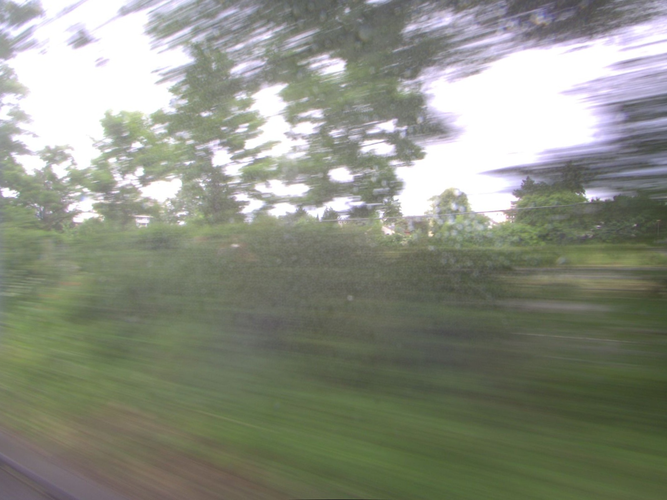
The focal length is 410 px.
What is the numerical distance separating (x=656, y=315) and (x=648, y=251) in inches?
17.2

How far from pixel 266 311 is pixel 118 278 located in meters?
2.83

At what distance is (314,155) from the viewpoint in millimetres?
4407

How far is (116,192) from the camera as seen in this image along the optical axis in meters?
21.1

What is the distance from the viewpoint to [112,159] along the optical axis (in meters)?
20.6

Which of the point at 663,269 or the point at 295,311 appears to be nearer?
the point at 663,269

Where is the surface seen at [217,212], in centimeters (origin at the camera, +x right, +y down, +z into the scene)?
(-541, -169, 1916)

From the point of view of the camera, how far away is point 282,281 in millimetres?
3273

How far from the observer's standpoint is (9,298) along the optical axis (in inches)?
238

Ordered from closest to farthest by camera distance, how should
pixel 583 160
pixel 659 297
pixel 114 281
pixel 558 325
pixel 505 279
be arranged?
1. pixel 583 160
2. pixel 659 297
3. pixel 558 325
4. pixel 505 279
5. pixel 114 281

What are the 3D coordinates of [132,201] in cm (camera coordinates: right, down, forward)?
(-1065, -248, 2184)

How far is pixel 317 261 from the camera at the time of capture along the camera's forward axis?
3810mm

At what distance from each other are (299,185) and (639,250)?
522 inches

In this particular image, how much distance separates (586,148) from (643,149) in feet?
1.01

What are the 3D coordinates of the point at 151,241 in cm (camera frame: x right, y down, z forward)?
(-739, -35, 1667)

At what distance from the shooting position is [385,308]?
2.87 metres

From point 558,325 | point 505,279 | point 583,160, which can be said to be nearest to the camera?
point 583,160

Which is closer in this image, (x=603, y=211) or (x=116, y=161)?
(x=603, y=211)

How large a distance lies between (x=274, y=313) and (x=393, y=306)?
3.24 ft

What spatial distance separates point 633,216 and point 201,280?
3.84m

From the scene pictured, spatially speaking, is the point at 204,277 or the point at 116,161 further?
the point at 116,161

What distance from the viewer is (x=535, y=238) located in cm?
370

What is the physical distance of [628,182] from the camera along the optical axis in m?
2.65
